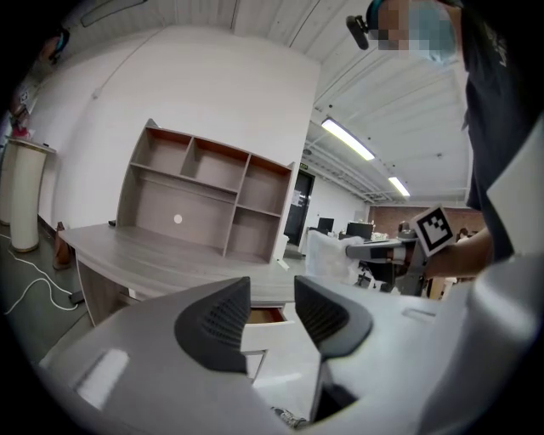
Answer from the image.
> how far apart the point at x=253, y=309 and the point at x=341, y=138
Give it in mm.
2279
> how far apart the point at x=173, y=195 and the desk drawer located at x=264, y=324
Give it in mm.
744
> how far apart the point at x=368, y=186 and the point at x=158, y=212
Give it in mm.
4773
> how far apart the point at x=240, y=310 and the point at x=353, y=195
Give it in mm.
5235
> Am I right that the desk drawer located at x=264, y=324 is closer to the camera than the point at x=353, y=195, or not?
Yep
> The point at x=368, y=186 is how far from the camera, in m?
3.49
